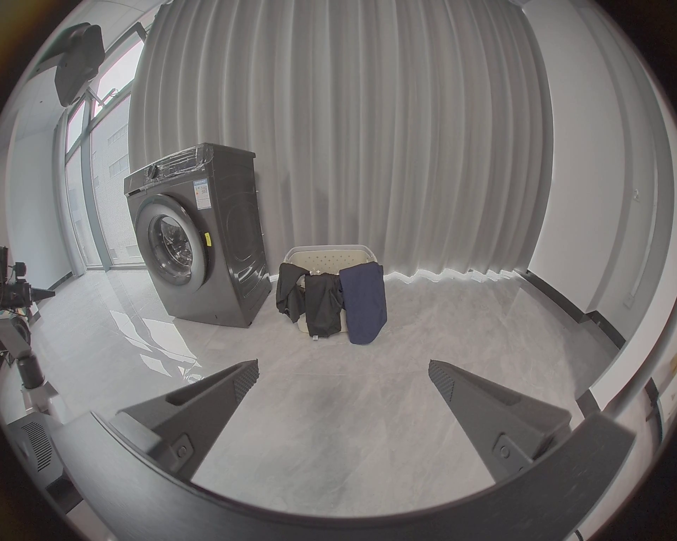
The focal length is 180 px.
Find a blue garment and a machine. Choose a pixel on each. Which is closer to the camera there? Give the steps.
Blue garment: pixel (363, 284), depth ≈ 68.8 cm
Machine: pixel (194, 205), depth ≈ 56.8 cm
Depths: 56.8 < 68.8
Closer: machine
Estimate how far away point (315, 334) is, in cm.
78.2
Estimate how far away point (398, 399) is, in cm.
55.0
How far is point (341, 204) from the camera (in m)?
1.112
